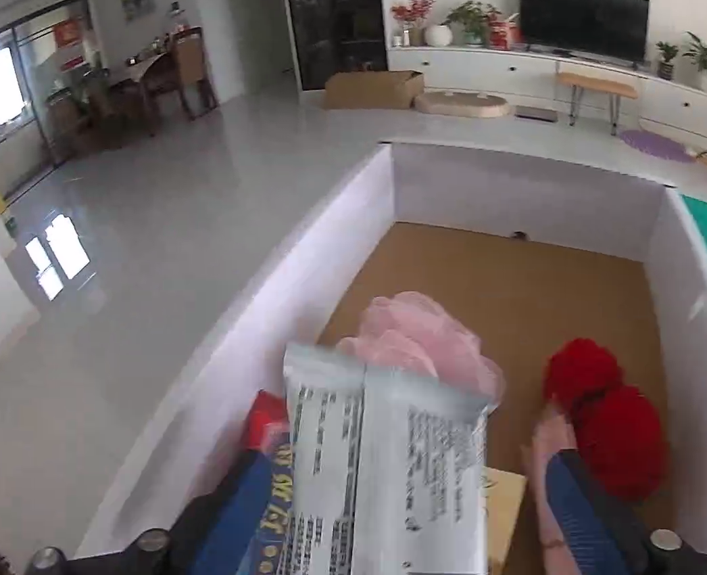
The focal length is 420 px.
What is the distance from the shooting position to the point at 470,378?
0.246m

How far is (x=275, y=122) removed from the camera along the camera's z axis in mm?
2960

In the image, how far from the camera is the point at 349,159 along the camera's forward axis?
7.084 feet

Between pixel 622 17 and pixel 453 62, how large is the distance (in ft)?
4.066

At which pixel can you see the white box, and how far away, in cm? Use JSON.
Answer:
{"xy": [699, 353], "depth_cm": 20.0}

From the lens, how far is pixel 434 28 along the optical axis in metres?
2.551

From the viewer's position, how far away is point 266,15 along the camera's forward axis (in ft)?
12.159

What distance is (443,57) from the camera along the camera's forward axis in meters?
2.597

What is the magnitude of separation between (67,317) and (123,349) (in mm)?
558

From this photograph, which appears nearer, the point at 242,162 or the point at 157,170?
the point at 242,162

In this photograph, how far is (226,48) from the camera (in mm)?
3614

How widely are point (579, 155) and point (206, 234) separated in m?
1.897

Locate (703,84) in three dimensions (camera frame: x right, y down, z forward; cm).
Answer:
(220.5, -147.9, 177.7)

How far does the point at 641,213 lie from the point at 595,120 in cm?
254.8

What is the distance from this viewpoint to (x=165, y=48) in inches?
130.61

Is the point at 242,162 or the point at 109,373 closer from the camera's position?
the point at 109,373

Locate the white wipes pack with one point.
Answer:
[388, 522]

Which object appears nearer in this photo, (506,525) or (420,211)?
(506,525)

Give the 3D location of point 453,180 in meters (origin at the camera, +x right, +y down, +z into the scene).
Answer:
(0.105, -0.117, 0.433)
